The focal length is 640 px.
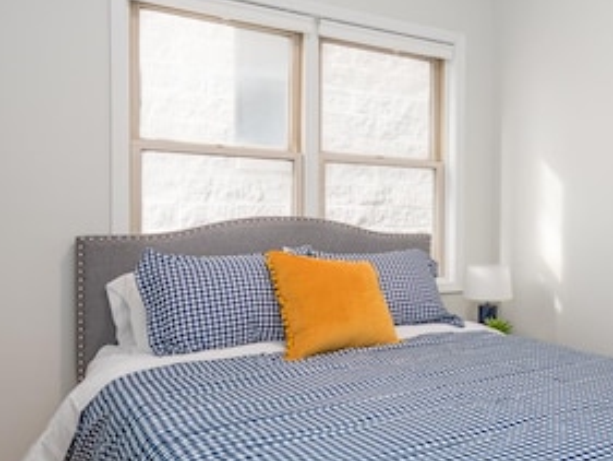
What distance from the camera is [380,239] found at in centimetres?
313

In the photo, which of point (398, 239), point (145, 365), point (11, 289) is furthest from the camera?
point (398, 239)

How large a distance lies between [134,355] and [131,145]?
3.09 feet

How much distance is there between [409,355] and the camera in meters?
2.14

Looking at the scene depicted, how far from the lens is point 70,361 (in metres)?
2.74

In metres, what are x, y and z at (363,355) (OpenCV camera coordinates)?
(0.20, 0.42, 2.18)

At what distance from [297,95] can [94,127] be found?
91 cm

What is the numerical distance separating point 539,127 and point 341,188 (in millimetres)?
1084

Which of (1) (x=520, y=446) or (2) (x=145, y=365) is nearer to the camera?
(1) (x=520, y=446)

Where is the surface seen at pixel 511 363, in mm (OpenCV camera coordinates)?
(647, 422, 1934)

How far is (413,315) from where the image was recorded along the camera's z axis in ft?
8.71

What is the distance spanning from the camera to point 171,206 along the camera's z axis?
2998 millimetres

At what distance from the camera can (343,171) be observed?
3312 mm

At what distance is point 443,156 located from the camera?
3524 millimetres

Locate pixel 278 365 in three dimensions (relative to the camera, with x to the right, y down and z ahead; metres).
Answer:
(-0.07, 0.42, 2.06)

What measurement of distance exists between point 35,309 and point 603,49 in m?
2.63

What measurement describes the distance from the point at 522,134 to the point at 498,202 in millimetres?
422

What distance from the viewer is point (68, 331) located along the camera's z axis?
274cm

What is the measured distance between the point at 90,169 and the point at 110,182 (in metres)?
0.08

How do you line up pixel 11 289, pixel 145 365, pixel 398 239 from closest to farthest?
pixel 145 365 < pixel 11 289 < pixel 398 239

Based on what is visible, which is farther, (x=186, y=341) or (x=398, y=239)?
(x=398, y=239)

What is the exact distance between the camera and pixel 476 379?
1762mm

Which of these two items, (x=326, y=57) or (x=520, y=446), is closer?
(x=520, y=446)
